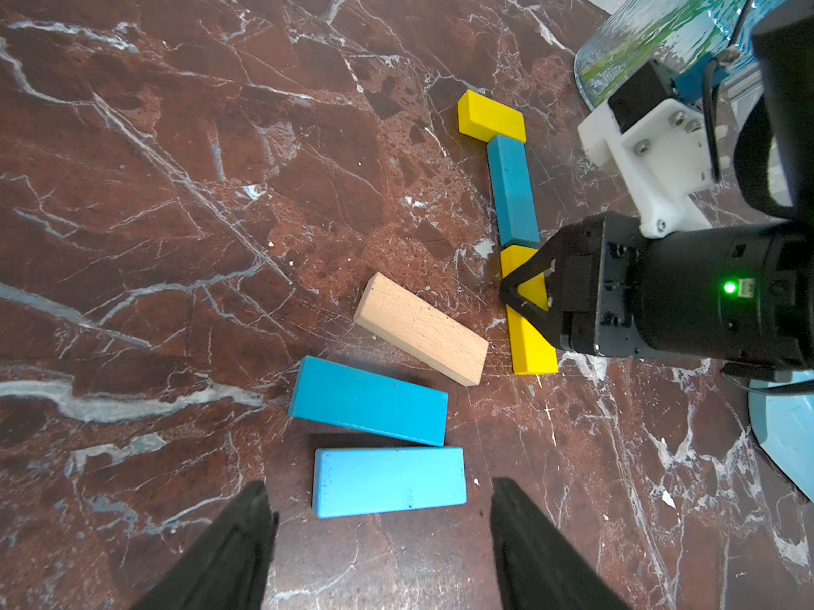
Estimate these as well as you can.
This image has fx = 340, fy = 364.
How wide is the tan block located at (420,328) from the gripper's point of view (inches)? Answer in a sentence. The breadth of the tan block located at (420,328) is about 1.3 in.
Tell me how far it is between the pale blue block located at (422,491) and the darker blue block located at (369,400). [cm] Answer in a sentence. The estimated distance from the darker blue block located at (369,400) to the pale blue block located at (422,491) is 5.5 cm.
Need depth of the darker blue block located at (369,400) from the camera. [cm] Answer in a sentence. The range from the camera to the darker blue block located at (369,400) is 18.8 cm.
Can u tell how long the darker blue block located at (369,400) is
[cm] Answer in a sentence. End to end, the darker blue block located at (369,400) spans about 9.0 cm.
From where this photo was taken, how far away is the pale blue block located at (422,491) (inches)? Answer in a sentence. The pale blue block located at (422,491) sits 7.4 in from the camera.
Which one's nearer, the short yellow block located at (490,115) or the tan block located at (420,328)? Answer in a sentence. In this photo, of the short yellow block located at (490,115) and the tan block located at (420,328), the one closer to the camera is the tan block.
